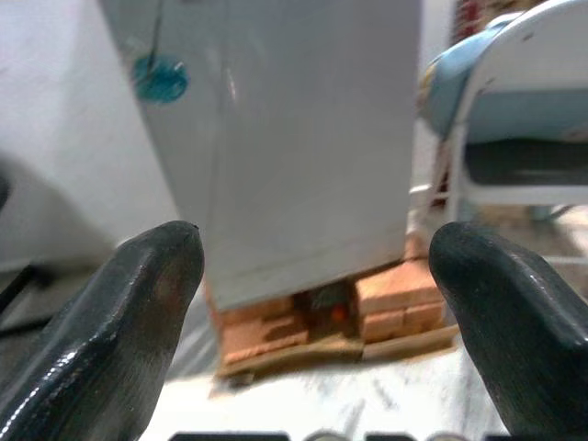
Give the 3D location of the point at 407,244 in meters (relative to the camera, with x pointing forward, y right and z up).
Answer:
(0.940, 0.285, -0.061)

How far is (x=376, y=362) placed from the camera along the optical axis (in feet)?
2.943

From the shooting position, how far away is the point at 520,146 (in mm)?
869

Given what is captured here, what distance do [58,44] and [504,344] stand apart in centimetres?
109.9

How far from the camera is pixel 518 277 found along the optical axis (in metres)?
0.070

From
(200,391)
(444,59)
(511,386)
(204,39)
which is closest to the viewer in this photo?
(511,386)

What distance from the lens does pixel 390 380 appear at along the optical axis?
0.858 m

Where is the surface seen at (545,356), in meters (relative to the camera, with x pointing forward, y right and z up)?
(0.063, 0.043, -0.023)

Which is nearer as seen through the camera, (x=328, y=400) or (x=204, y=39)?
(x=204, y=39)

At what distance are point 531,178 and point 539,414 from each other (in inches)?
34.80

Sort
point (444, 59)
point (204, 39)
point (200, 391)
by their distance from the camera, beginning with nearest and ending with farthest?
point (204, 39) → point (444, 59) → point (200, 391)

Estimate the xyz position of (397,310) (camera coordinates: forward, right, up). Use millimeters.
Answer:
(860, 238, -206)

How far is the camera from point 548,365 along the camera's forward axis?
6.2 centimetres

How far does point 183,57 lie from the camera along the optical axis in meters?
0.542

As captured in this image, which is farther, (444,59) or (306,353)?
(306,353)

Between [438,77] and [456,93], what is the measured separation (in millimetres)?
45

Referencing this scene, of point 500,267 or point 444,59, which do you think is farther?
point 444,59

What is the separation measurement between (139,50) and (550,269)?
600mm

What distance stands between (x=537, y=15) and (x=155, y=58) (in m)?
0.558

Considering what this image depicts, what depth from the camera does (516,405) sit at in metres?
0.071

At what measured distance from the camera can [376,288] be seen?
0.847m

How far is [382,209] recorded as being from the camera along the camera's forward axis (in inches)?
31.72
